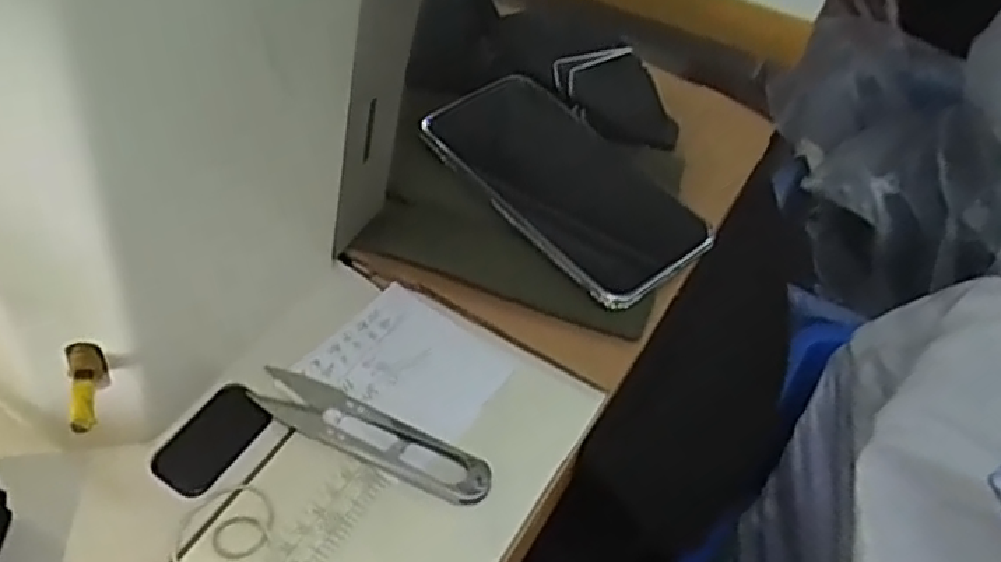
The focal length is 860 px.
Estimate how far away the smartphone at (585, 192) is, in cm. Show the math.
Edge pixels: (464, 95), (670, 278)
Real size across the line of sight ≈ 14.9 cm
Apparent size = √((670 − 464)² + (278 − 95)²) = 276 px
Distance from the camera = focal length × real size ÷ apparent size = 860 × 14.9 ÷ 276 = 46.4 cm
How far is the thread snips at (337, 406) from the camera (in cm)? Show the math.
Edge pixels: (251, 390), (480, 501)
Real size across the line of sight ≈ 11.4 cm
Apparent size = √((480 − 251)² + (501 − 390)²) = 254 px
Distance from the camera = focal length × real size ÷ apparent size = 860 × 11.4 ÷ 254 = 38.6 cm
